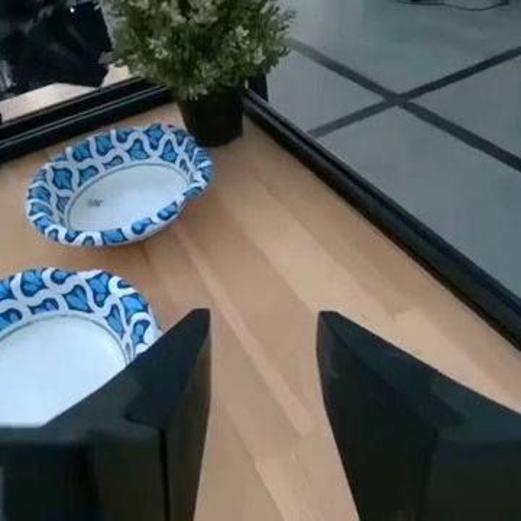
Across and up/down, how far is the green potted plant from where the TCP is pointing?
A. left: 3 cm / down: 9 cm B. left: 3 cm / up: 9 cm C. right: 3 cm / up: 9 cm D. right: 3 cm / down: 9 cm
Answer: B
How far ahead, along the approach direction, is the green potted plant from the gripper fingers?
A. 38 cm B. 63 cm
Answer: A
